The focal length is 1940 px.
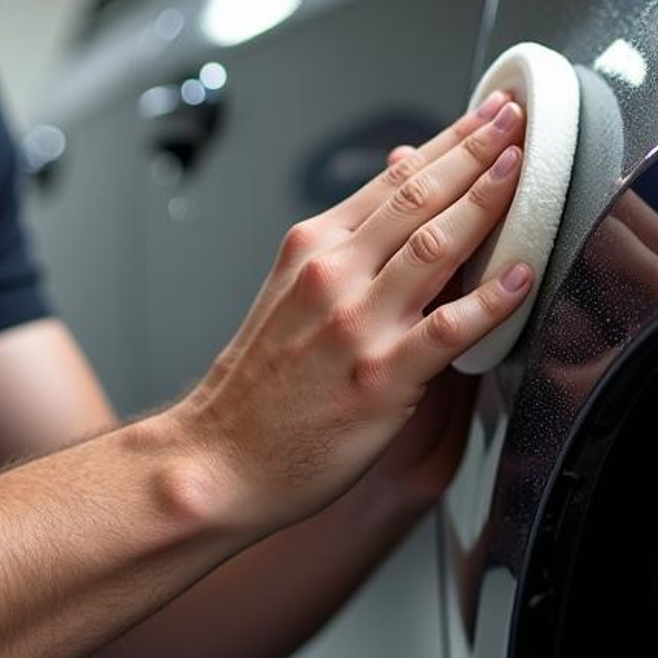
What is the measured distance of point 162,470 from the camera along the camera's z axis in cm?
90

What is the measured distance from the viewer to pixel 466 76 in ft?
3.34

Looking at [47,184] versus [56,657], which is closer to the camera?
[56,657]

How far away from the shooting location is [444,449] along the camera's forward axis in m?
1.00

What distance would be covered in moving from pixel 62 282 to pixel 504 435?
122 centimetres

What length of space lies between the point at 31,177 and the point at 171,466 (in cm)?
137

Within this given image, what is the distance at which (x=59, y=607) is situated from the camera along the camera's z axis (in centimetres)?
89

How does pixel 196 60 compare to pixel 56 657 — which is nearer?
pixel 56 657

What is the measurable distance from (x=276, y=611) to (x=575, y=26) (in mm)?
468

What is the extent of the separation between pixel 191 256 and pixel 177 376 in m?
0.11

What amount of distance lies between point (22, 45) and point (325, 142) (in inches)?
395

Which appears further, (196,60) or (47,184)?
(47,184)

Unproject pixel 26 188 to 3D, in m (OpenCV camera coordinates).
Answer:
(-0.36, -0.17, 2.27)

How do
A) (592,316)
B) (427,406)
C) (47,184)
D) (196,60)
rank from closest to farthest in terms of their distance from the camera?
(592,316), (427,406), (196,60), (47,184)

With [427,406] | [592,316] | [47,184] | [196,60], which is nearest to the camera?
[592,316]

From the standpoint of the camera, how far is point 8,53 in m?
10.9

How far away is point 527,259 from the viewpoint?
847 millimetres

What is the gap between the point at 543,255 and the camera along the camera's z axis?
0.85 meters

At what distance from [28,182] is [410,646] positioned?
126cm

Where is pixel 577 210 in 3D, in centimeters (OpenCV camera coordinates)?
(11, -5, 83)

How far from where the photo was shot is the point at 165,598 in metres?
0.92

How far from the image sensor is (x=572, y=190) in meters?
0.84

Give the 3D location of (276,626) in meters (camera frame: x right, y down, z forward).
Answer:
(-0.03, 0.18, 1.19)
